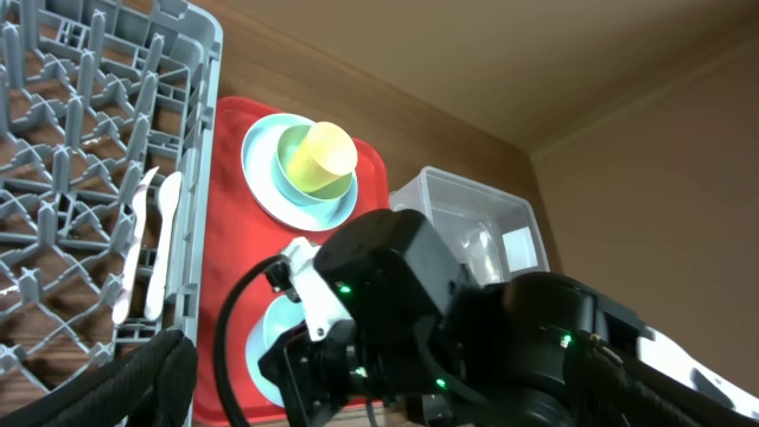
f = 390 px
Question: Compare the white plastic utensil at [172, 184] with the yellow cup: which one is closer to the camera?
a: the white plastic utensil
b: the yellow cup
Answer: a

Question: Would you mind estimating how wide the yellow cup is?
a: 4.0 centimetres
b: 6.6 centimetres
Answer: b

